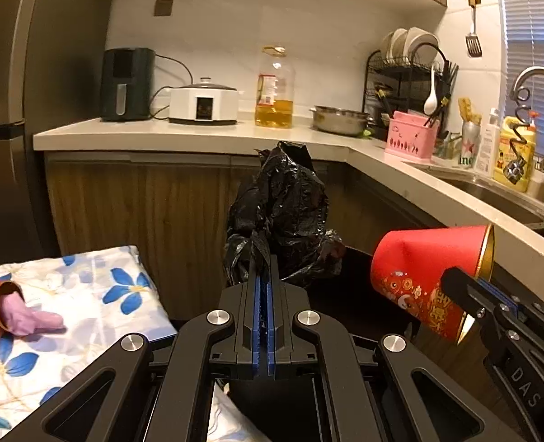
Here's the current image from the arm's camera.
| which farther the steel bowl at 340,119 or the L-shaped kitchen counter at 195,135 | The steel bowl |
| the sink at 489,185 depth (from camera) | 26.8 inches |
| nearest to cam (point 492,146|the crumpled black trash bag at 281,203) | The crumpled black trash bag at 281,203 |
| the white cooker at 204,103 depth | 34.1 inches |
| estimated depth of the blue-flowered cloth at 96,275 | 14.2 inches |
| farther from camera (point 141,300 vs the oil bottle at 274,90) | The oil bottle at 274,90 |
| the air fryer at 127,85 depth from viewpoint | 32.7 inches |
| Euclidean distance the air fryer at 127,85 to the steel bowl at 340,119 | 33.7 inches |
